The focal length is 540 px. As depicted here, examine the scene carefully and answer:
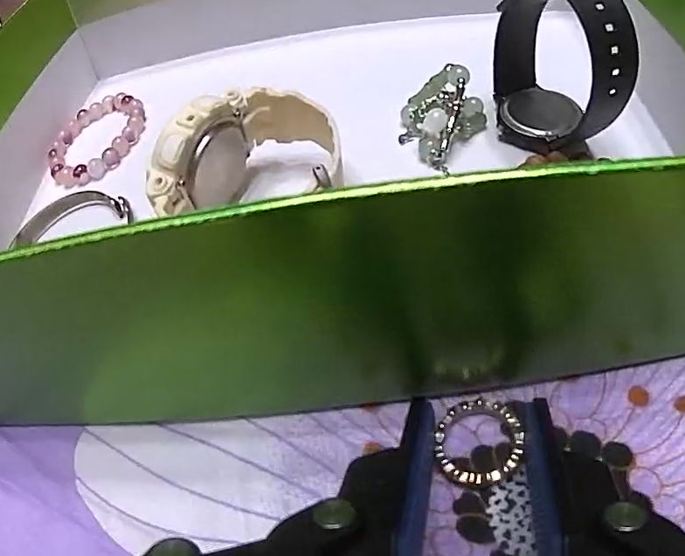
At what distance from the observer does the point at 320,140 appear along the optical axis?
0.17 m

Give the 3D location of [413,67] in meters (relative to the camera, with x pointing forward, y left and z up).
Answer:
(0.222, -0.028, 0.092)

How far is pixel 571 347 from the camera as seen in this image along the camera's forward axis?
11.2cm

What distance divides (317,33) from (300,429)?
0.20 m

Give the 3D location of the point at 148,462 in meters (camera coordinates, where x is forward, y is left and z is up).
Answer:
(0.136, 0.056, -0.049)

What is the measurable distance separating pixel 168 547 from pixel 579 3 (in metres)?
0.16

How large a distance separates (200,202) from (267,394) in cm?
7.0

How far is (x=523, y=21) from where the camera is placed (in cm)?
16.4

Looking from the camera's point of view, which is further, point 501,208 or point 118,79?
point 118,79

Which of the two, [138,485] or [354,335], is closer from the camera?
[354,335]

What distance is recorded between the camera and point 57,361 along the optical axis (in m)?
0.11

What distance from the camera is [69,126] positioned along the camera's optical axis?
0.24 metres

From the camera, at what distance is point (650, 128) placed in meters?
0.17

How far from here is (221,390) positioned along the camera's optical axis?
12.4 cm

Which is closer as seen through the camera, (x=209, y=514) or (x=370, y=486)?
(x=370, y=486)

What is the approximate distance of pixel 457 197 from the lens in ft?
0.24

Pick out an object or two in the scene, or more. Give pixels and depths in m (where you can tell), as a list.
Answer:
- ring-faced watch [481,450]
- green box [337,284]: 0.090 m

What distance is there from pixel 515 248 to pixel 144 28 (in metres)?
0.25
